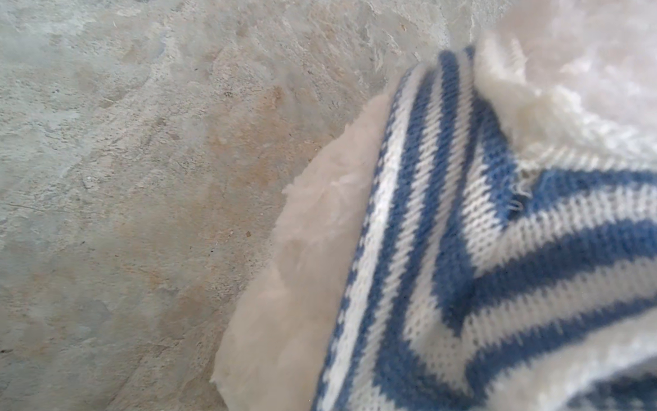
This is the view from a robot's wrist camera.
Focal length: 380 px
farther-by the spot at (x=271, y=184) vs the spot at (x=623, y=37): 202 millimeters
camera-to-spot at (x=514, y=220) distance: 83 millimeters
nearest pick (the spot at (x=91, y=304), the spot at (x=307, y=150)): the spot at (x=91, y=304)
